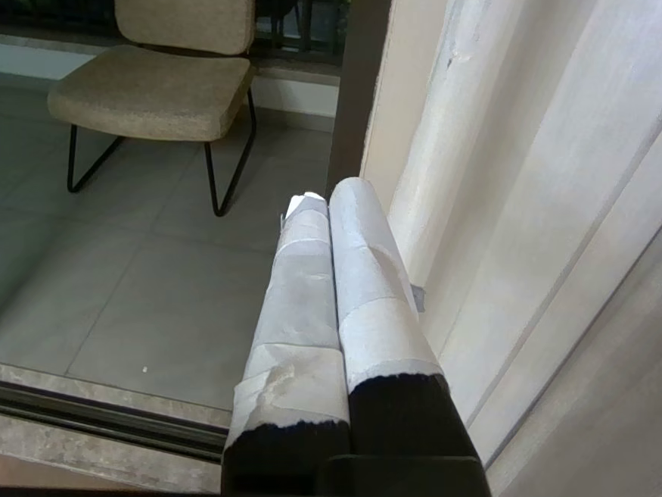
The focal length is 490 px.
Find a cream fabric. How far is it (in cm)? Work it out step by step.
Position in the image: (184, 1)
Edge pixels: (115, 8), (253, 8)
Apparent size = 253 − 115 = 138 px
Actual size ≈ 51.7 cm
Distance = focal length × actual size / apparent size = 490 × 51.7 / 138 = 183.6 cm
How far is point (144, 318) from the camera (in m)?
1.392
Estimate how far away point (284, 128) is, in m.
2.150
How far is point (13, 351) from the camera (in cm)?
130.3
